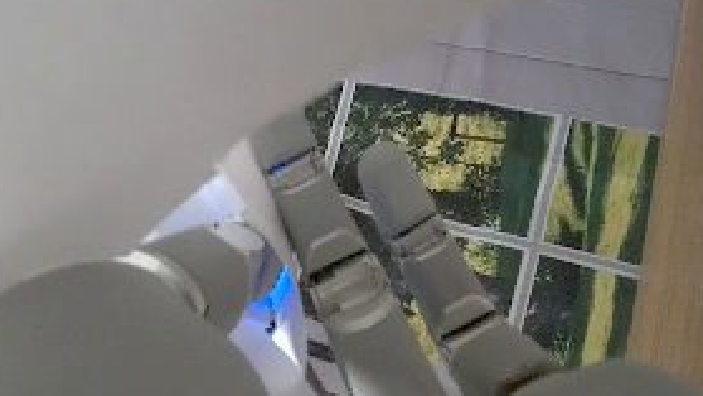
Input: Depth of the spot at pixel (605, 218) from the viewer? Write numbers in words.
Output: five hundred forty-nine millimetres
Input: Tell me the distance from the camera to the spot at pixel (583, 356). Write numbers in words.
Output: five hundred eleven millimetres
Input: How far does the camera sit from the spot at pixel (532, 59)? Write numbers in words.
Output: six hundred millimetres
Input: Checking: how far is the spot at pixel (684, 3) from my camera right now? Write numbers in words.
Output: five hundred ninety-two millimetres
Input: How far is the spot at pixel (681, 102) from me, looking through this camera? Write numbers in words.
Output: five hundred thirty-four millimetres
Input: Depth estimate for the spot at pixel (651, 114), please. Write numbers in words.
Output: five hundred seventy-six millimetres
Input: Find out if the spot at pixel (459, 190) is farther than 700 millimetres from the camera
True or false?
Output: false
